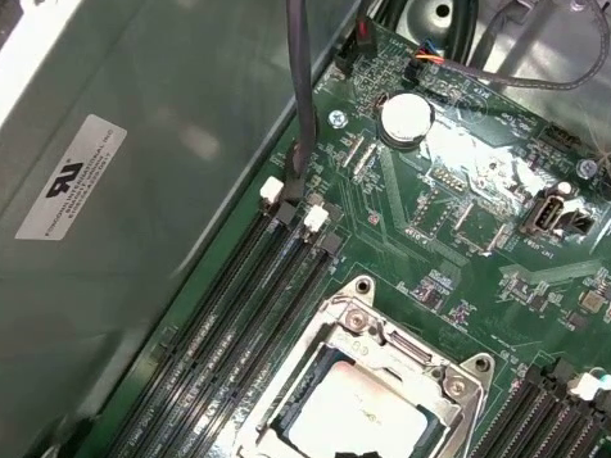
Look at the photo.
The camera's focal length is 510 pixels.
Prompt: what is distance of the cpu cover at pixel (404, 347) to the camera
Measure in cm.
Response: 19.4 cm

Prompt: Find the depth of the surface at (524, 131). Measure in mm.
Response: 204 mm

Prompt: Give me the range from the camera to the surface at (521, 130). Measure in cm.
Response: 20.4 cm

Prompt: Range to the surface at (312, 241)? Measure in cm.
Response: 20.1 cm

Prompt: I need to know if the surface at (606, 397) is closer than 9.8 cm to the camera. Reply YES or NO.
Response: NO

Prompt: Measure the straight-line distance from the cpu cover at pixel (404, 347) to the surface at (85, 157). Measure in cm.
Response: 13.6 cm

